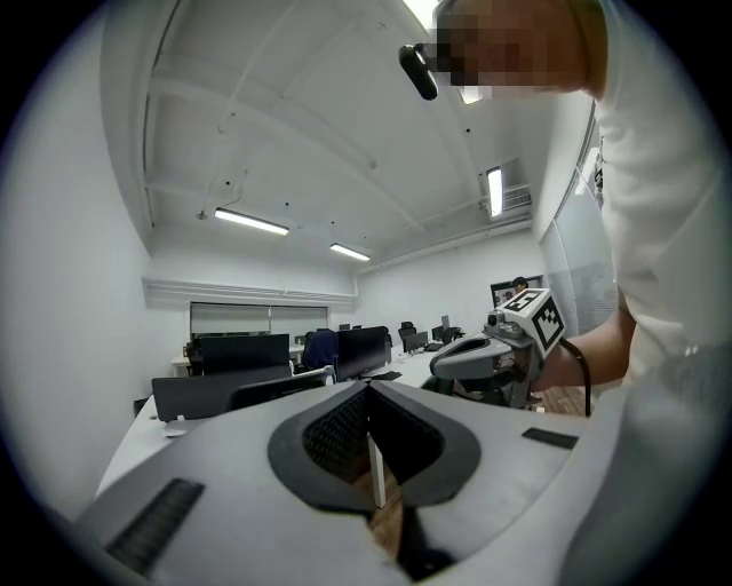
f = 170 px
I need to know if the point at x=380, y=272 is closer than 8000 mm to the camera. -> yes
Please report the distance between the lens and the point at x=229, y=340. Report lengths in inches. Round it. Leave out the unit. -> 38
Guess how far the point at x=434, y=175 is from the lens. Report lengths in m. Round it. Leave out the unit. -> 2.75
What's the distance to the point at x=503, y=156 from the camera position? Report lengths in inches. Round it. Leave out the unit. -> 84
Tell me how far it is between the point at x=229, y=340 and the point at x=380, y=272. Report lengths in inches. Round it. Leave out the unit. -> 191
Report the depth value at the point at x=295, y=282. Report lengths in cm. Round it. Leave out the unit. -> 433
